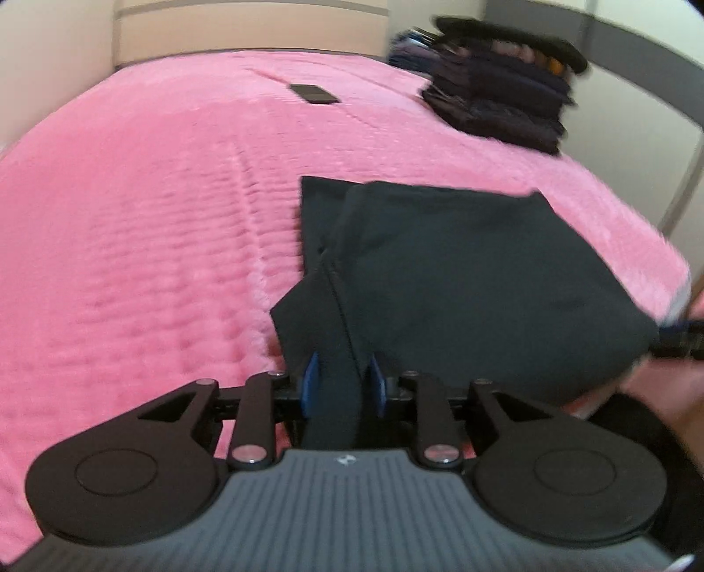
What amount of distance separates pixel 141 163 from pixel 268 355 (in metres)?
0.337

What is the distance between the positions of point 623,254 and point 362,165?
1.450 feet

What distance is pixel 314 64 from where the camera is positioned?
40.81 inches

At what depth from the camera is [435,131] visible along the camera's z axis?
58.5 cm

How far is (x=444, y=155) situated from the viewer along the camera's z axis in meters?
0.490

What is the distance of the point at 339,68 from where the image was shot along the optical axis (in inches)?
40.53

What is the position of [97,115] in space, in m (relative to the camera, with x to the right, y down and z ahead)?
(-0.571, -0.394, 0.485)

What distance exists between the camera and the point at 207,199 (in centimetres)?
29.3

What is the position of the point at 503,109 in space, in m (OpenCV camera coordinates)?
(0.356, -0.423, 0.619)

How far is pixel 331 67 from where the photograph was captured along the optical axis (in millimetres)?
1015

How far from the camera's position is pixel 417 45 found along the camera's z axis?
1538 millimetres

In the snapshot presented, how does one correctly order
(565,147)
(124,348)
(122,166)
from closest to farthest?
(124,348) → (122,166) → (565,147)

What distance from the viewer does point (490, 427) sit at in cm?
7.3

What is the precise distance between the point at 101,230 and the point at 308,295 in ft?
0.720

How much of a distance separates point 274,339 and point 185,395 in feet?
0.349

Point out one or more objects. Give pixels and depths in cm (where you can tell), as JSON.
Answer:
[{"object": "pink blanket", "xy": [154, 219], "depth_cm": 25.9}, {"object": "dark folded garment", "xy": [462, 281]}]

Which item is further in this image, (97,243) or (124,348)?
(97,243)

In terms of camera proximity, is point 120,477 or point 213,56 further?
point 213,56
